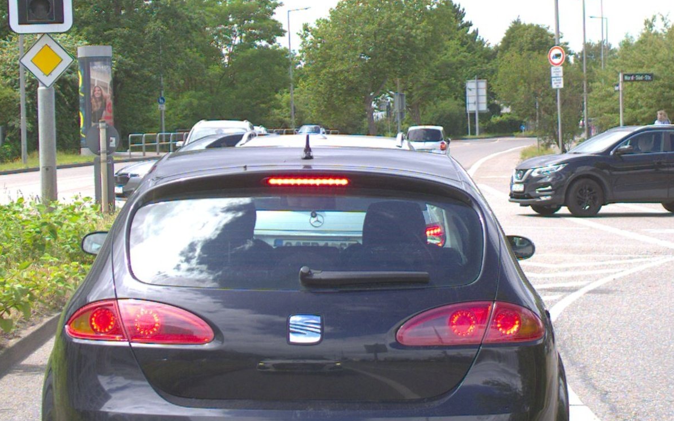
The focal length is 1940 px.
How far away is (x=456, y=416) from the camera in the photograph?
5.87 m

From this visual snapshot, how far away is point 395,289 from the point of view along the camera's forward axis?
6.40 meters

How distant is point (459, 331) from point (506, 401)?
0.84 feet

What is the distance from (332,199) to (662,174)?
92.9 ft

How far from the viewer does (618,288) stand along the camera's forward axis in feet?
62.3

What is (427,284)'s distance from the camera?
21.4ft

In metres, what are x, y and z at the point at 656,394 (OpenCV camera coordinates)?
(1.87, 1.07, 11.41)

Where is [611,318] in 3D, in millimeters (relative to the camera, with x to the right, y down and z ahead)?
(2256, 885, 15998)

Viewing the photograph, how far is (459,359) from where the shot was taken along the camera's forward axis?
5.96m

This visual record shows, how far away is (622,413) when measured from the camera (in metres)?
10.6

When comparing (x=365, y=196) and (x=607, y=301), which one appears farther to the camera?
(x=607, y=301)

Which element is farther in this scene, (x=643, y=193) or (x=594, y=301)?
(x=643, y=193)

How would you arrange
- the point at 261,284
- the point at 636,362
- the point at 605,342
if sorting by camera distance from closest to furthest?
the point at 261,284 < the point at 636,362 < the point at 605,342

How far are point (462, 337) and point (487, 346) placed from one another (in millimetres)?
265

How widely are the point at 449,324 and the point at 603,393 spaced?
223 inches

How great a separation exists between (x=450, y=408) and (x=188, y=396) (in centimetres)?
81

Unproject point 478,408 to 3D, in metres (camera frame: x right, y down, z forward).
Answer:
(0.43, 0.60, 5.92)

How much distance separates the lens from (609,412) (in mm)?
10608

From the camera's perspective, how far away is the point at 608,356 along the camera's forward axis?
44.1 ft

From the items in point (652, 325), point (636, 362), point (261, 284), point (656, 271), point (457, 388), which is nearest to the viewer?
point (457, 388)

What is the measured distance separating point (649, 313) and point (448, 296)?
35.2ft

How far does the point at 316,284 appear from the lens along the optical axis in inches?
257

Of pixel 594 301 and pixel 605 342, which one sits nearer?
pixel 605 342
